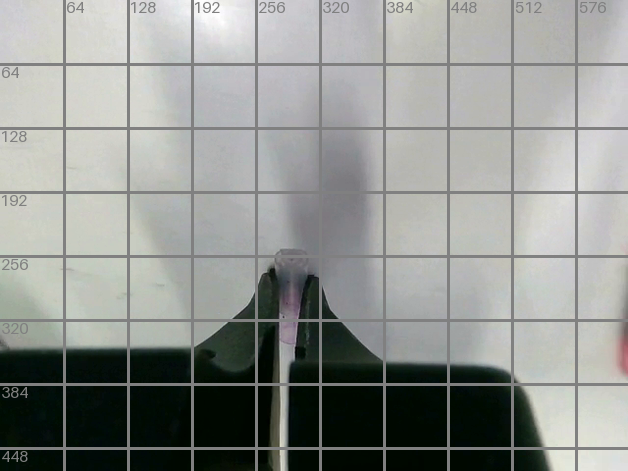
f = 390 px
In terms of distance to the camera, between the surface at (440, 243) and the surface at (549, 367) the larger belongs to the surface at (549, 367).
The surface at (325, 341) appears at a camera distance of 84 mm.
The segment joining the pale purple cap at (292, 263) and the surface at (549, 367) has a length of 130 mm.
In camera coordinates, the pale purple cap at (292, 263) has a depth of 142 mm.
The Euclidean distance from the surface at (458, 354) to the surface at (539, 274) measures 51 mm.
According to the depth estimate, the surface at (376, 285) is 152 mm from the camera.
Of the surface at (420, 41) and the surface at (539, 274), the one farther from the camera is the surface at (539, 274).
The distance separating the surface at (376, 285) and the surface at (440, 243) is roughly 29 mm.
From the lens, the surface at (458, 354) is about 171 mm away.
